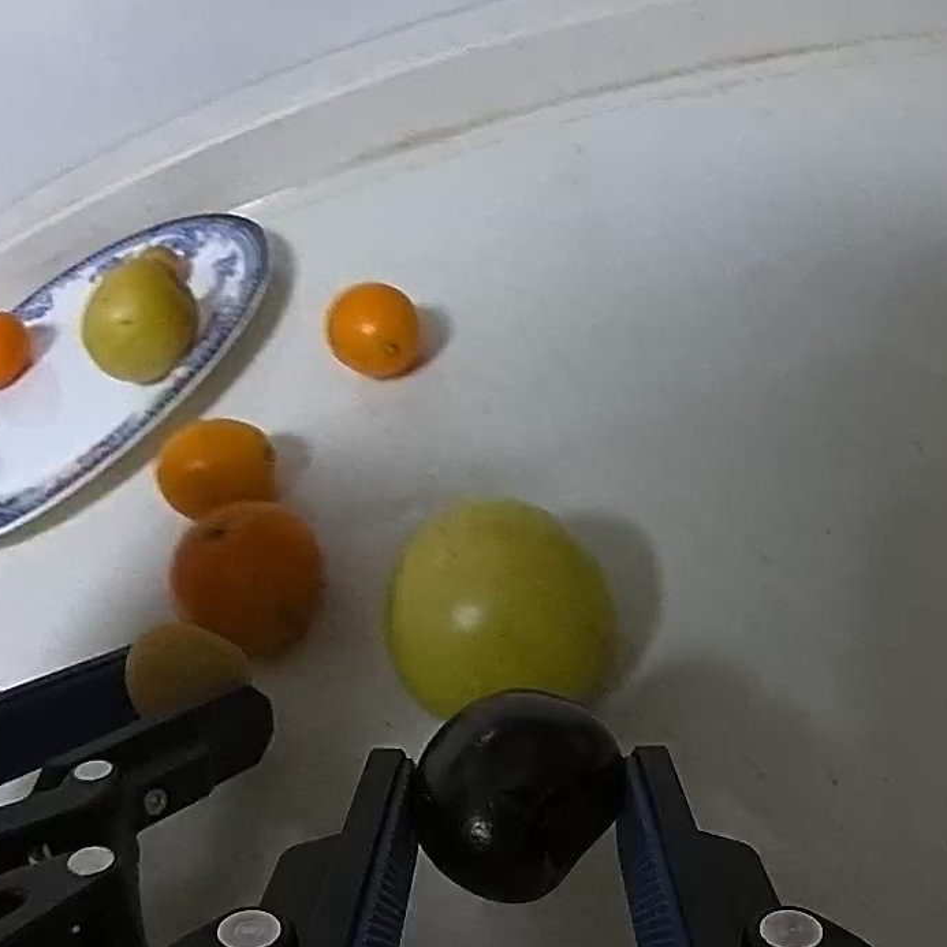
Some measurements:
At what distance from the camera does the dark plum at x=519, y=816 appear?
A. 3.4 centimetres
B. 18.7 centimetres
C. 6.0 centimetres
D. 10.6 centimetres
D
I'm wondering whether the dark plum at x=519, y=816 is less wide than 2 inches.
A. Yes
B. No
A
